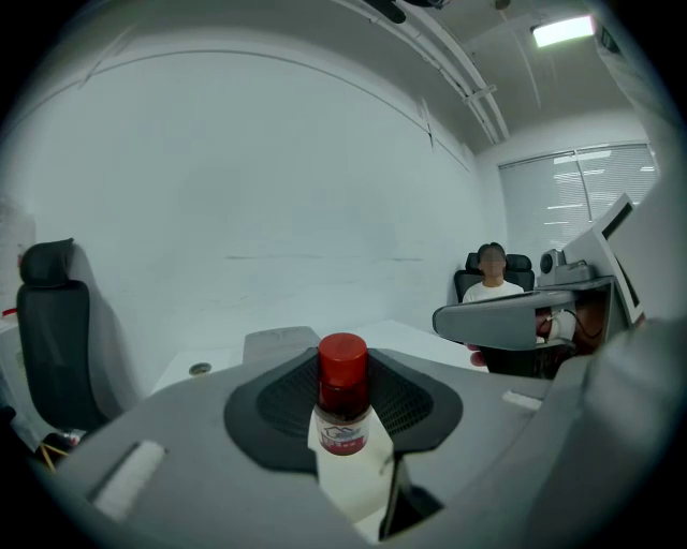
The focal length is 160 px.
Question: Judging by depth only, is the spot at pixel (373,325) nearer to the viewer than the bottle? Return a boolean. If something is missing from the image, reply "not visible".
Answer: false

